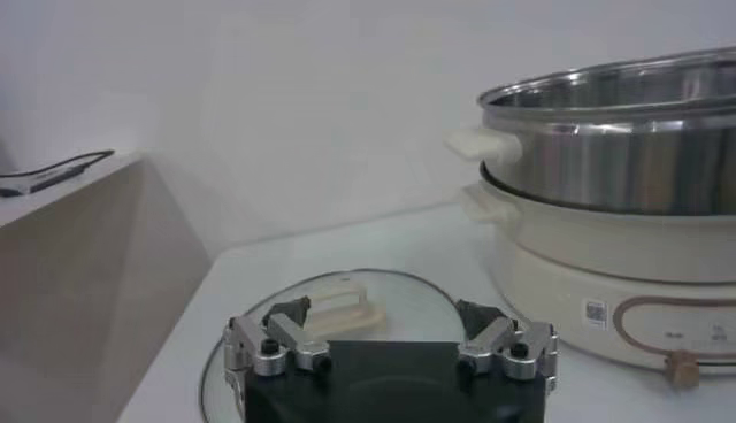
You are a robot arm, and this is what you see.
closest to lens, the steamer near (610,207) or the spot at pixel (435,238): the steamer near (610,207)
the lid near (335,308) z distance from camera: 0.398 meters
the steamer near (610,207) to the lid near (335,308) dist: 0.266 meters
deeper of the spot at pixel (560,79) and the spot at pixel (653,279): the spot at pixel (560,79)
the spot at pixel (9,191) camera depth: 0.411 meters
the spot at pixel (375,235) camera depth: 0.627 meters
